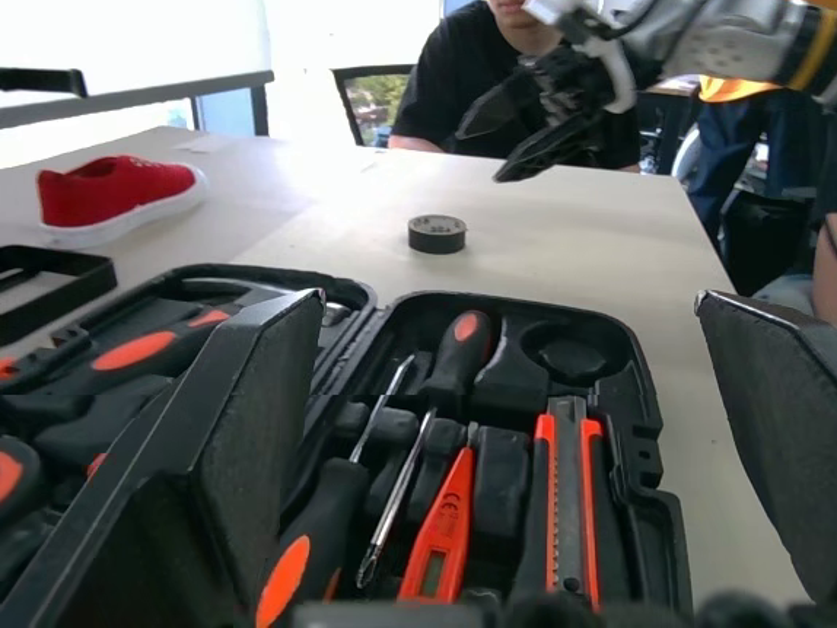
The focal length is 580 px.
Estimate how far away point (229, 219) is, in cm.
54.0
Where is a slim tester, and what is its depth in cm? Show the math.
Position in the image: (439, 539)
Edges: (425, 519), (470, 532)
Apparent span = sqrt((470 - 425)**2 + (532 - 519)**2) = 47 px
Physical span ~ 1.6 cm
Distance from the camera = focal length * physical span / apparent span = 580 * 1.6 / 47 = 19.7 cm
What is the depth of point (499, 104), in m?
0.44
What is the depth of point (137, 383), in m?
0.26
